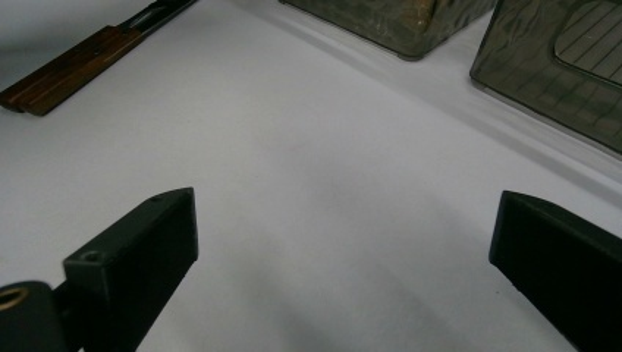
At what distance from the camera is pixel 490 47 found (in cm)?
17.4

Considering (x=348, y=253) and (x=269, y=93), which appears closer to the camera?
(x=348, y=253)

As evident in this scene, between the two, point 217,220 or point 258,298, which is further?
point 217,220

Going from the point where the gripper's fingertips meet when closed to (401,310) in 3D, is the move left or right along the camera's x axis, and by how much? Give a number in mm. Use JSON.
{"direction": "right", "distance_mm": 24}

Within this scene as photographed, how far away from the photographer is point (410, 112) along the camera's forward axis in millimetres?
180

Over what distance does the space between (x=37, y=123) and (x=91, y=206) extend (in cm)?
9.1

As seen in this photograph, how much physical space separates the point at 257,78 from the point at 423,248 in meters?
0.15

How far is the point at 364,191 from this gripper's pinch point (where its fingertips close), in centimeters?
4.1

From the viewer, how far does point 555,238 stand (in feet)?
0.23

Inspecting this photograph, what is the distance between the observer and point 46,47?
0.26m

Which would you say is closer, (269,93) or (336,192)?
(336,192)

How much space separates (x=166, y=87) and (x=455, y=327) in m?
0.21

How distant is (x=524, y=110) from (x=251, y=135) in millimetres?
150

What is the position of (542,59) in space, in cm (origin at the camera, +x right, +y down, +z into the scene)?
(11.5, -5.8, 15.8)

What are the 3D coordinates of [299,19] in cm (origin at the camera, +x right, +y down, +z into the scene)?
(-0.9, -12.6, 25.6)

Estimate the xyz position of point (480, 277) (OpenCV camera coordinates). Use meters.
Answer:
(0.064, 0.039, 0.121)

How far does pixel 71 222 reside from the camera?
0.15m

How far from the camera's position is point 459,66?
0.20m

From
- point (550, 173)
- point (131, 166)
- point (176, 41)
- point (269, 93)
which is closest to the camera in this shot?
point (550, 173)

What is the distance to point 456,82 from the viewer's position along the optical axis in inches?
7.54

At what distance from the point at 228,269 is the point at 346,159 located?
7.7cm

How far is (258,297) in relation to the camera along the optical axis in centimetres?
12.4

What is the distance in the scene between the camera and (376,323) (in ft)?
0.38

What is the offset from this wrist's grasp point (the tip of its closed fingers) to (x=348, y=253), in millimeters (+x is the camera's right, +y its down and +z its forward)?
(7, 25, 19)

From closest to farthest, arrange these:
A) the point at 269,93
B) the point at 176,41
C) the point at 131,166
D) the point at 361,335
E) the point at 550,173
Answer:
the point at 361,335 → the point at 550,173 → the point at 131,166 → the point at 269,93 → the point at 176,41

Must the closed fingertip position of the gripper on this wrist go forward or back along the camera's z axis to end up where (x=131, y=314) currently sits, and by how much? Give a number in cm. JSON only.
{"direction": "back", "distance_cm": 5.2}

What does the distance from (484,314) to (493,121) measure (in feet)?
0.34
